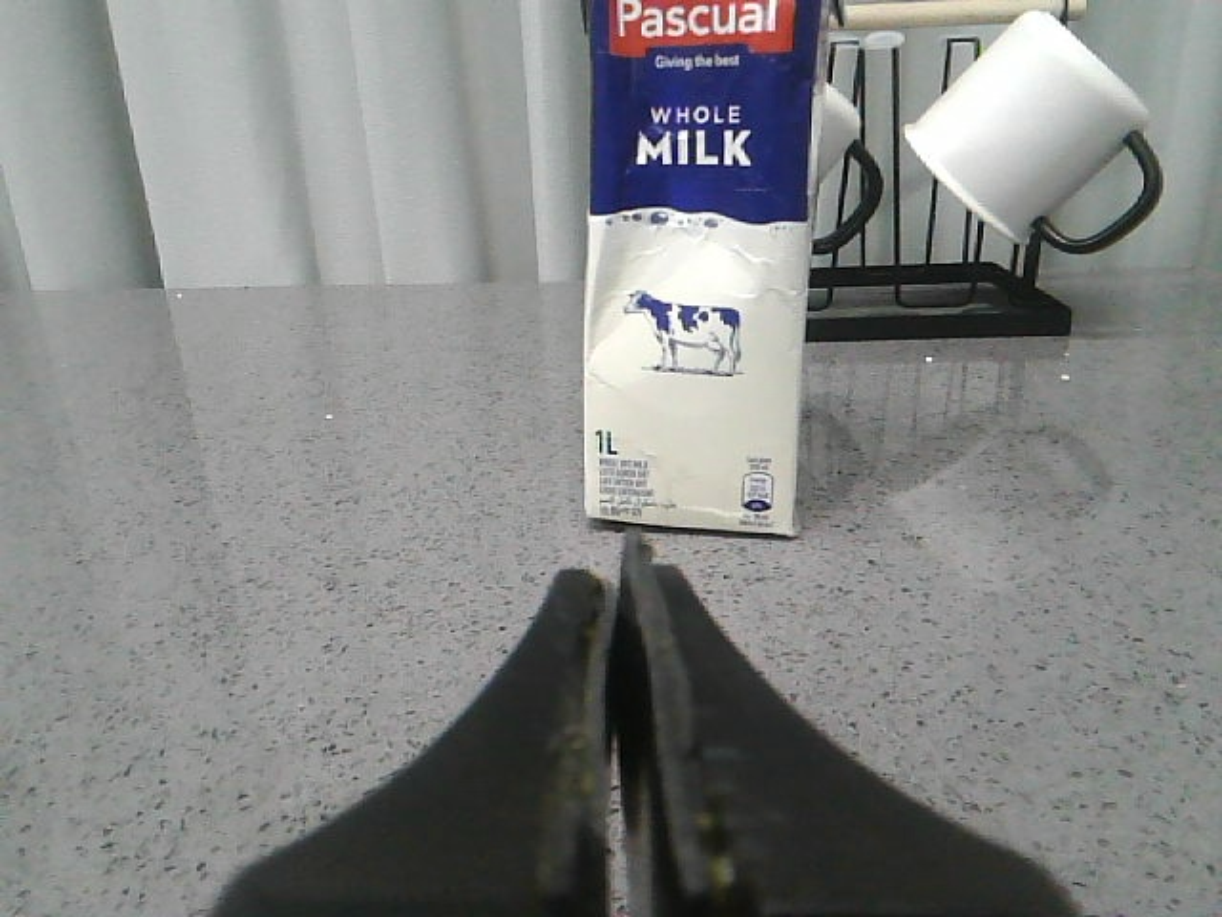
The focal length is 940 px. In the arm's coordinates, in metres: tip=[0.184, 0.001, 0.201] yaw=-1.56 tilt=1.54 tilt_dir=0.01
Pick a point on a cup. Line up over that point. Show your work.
Cup: pixel (1037, 115)
Going straight down, the gripper lands: below the picture
Offset right in the picture ≈ 0.214 m
Offset up in the picture ≈ 0.389 m
Picture right, in the arm's axes = (cos(yaw), sin(yaw)) = (cos(-1.56), sin(-1.56)) = (0.011, -1.000)
Picture up, in the arm's axes = (-sin(yaw), cos(yaw)) = (1.000, 0.011)
Move = offset right × picture right + offset up × picture up = 0.214 × (0.011, -1.000) + 0.389 × (1.000, 0.011) = (0.391, -0.210) m
Target = tip + move = (0.184, 0.001) + (0.391, -0.210) = (0.575, -0.209) m
Distance to move = √(0.391² + (-0.210)²) = 0.444 m
Lined up already (within 0.02 m)? 0.444 ≥ 0.02, so no
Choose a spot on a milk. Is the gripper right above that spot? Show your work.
Milk: pixel (697, 268)
Going straight down, the gripper lands: below the picture
Offset right in the picture ≈ 0.030 m
Offset up in the picture ≈ 0.198 m
Picture right, in the arm's axes = (cos(yaw), sin(yaw)) = (cos(-1.56), sin(-1.56)) = (0.011, -1.000)
Picture up, in the arm's axes = (-sin(yaw), cos(yaw)) = (1.000, 0.011)
Move = offset right × picture right + offset up × picture up = 0.030 × (0.011, -1.000) + 0.198 × (1.000, 0.011) = (0.198, -0.028) m
Target = tip + move = (0.184, 0.001) + (0.198, -0.028) = (0.382, -0.027) m
Distance to move = √(0.198² + (-0.028)²) = 0.200 m
Lined up (within 0.02 m)? 0.200 ≥ 0.02, so no
